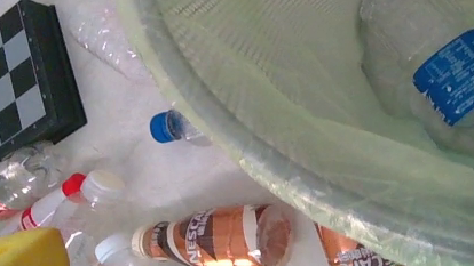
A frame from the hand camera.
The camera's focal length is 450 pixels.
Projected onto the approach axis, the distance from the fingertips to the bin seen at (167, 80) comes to 2 in.
